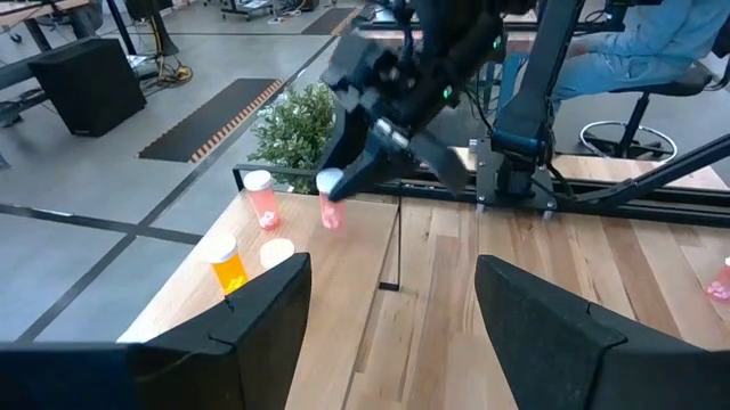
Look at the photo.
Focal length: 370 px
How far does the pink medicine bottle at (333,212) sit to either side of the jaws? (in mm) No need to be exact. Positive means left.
47
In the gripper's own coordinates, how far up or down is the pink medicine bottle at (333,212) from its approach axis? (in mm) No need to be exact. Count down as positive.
84
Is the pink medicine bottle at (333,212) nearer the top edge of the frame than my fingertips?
yes
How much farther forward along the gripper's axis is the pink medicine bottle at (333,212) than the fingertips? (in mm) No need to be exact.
273
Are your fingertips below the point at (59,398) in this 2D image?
no
